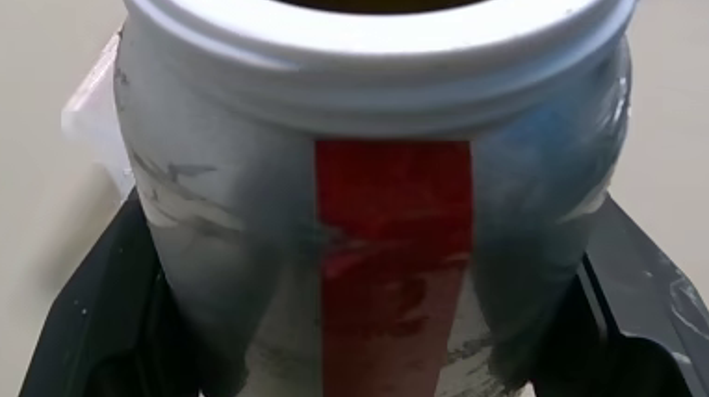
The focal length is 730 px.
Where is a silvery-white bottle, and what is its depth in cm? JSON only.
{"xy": [392, 255], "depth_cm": 6.4}
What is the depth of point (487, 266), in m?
0.068
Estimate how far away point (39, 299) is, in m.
0.225
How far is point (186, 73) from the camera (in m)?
0.061
